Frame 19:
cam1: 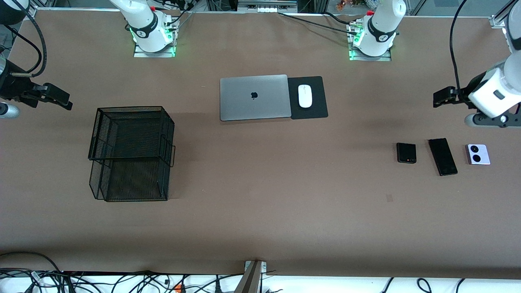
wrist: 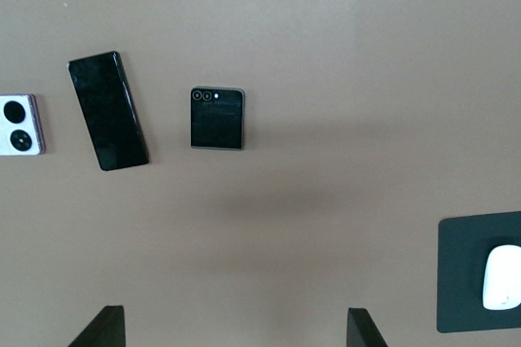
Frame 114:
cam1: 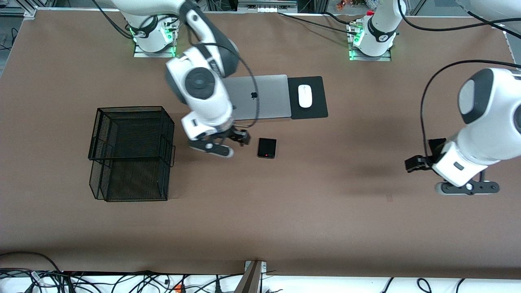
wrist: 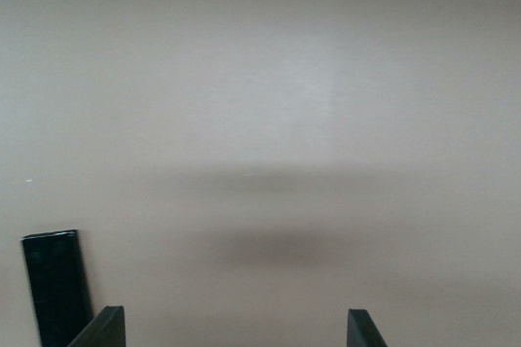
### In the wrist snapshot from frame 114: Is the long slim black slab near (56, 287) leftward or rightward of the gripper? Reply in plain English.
From what I can see, left.

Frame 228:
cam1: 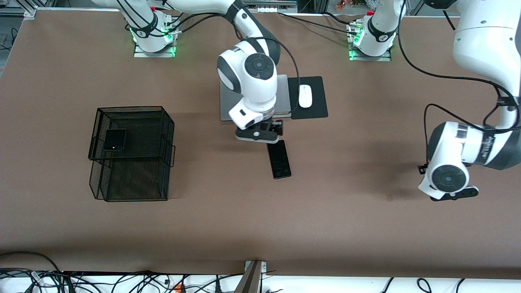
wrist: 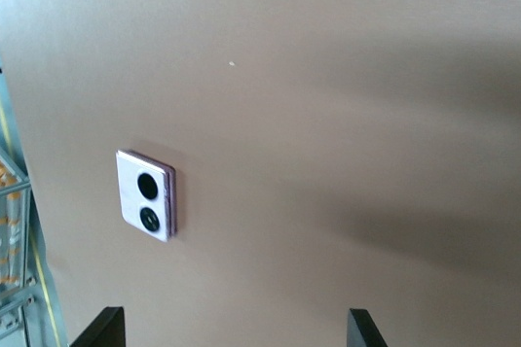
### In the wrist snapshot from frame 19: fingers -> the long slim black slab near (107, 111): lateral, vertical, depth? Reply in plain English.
It's 7.9 inches to the left, 4.6 inches up and 14.2 inches forward.

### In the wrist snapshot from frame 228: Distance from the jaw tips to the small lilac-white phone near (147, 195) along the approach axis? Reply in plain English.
That'd be 9.2 inches.

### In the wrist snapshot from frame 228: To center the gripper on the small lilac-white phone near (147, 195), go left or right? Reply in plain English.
Hmm, left.

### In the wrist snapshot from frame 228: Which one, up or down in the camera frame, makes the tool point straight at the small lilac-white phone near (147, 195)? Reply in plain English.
In the picture, up.

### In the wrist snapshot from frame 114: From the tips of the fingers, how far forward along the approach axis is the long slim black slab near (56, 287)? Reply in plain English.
I'd say 11.9 inches.

